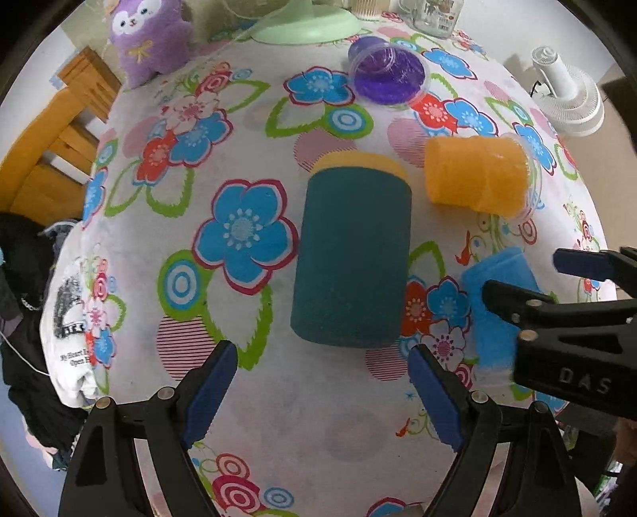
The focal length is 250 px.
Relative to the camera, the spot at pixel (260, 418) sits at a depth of 0.159m.
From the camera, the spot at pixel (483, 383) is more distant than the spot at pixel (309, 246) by 0.027m.
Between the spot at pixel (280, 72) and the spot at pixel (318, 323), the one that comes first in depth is the spot at pixel (318, 323).
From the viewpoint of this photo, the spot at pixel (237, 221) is 0.182m away.
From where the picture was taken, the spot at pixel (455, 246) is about 0.175m away.
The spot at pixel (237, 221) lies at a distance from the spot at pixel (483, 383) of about 0.243m.
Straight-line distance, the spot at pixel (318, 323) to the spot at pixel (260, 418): 0.101m.
